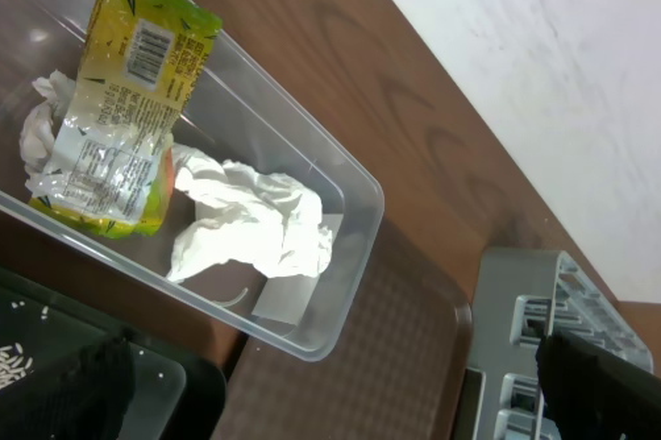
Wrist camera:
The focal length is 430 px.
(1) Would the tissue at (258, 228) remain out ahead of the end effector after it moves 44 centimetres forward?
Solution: no
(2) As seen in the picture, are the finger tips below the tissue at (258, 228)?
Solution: yes
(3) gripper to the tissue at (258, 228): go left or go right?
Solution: left
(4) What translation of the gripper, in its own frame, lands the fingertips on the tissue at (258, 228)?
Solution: left: 5.0 centimetres; down: 6.9 centimetres; forward: 17.9 centimetres
